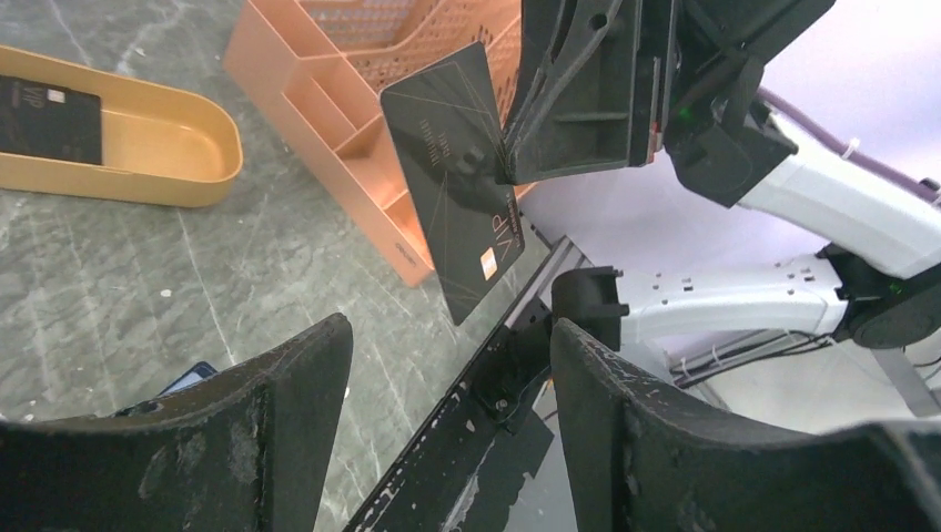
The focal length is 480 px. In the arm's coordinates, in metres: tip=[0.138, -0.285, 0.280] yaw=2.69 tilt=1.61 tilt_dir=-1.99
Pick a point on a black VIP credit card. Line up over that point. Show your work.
Black VIP credit card: pixel (439, 104)
Going straight down, the gripper lands at: (208, 515)
Error right in the picture: about -0.032 m, after correcting for the viewing angle (in raw pixels, the point is right of the landing spot)
Error up in the picture: about 0.049 m
Picture right, in the arm's axes = (cos(yaw), sin(yaw)) = (cos(2.69), sin(2.69)) = (-0.900, 0.436)
Picture up, in the arm's axes = (-sin(yaw), cos(yaw)) = (-0.436, -0.900)
Move = error right * picture right + error up * picture up = -0.032 * (-0.900, 0.436) + 0.049 * (-0.436, -0.900) = (0.007, -0.058) m
Goal = tip + move = (0.138, -0.285) + (0.007, -0.058) = (0.145, -0.343) m
Distance to move = sqrt(0.007^2 + (-0.058)^2) = 0.058 m
Lined up to begin with (within 0.02 m)? 0.058 >= 0.02, so no
